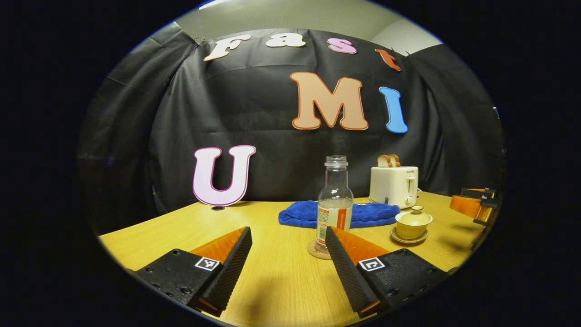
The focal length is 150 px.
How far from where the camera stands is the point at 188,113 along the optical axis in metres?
0.56

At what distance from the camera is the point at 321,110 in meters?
0.56

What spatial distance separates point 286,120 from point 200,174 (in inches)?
17.37

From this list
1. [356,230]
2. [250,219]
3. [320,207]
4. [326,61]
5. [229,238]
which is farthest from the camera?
[326,61]

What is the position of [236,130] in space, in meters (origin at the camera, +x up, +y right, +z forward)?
(0.180, -0.231, 0.581)

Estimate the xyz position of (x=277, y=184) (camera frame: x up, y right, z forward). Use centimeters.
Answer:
(-8.5, -5.2, 60.0)

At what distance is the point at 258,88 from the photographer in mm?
553

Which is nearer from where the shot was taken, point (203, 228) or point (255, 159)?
point (203, 228)

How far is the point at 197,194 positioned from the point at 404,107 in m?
1.12

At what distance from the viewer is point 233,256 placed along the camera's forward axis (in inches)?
3.13

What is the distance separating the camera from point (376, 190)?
1.594 ft

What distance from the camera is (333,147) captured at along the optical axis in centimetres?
57.9

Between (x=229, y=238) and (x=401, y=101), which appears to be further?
(x=401, y=101)

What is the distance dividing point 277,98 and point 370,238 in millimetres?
636

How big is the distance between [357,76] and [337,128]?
36.2 centimetres

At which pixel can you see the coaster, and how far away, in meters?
[317,253], 0.207 meters

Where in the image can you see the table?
(281, 290)

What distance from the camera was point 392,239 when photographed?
208 mm

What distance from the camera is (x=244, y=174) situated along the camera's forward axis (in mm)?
554
